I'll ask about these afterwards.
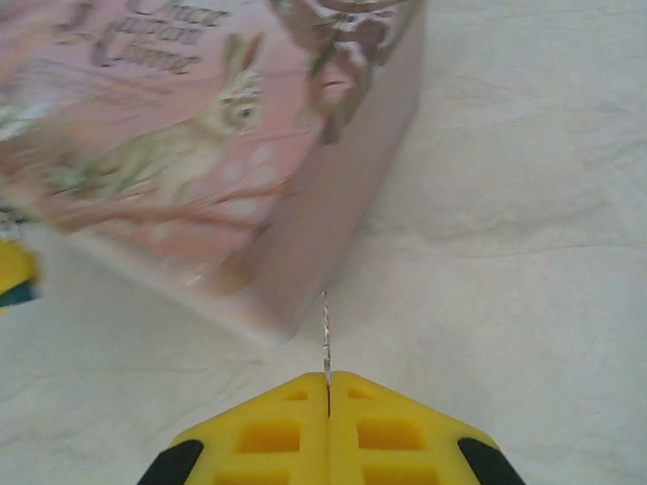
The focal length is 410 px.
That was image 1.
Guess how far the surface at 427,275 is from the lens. ~0.221 m
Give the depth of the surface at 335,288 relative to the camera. ~0.232 m
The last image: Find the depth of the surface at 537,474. ~0.186 m
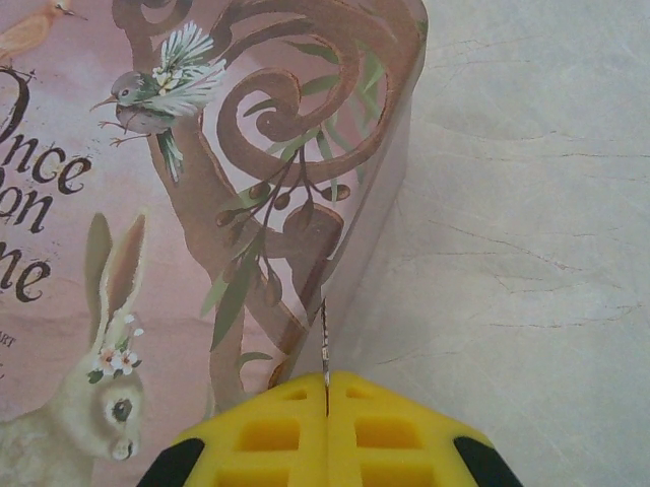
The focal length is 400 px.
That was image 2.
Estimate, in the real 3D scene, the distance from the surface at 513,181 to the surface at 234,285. ~0.133 m
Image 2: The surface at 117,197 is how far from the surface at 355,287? ~0.099 m
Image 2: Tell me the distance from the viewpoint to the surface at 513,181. ~0.168 m
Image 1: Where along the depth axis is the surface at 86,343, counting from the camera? ~0.268 m
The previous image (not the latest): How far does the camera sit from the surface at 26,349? ~0.279 m
